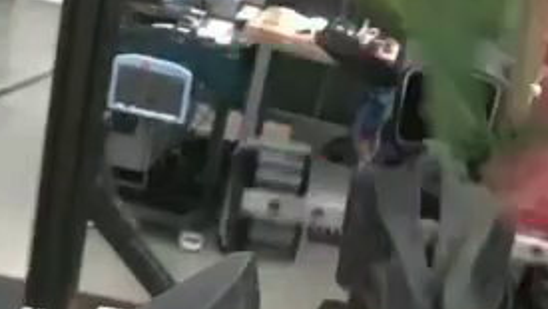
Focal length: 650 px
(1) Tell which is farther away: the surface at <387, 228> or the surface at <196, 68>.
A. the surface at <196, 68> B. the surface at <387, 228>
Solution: A.
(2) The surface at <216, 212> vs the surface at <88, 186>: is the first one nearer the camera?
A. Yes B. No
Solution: B.
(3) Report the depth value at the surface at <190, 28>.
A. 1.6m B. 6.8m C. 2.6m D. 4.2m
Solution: C.
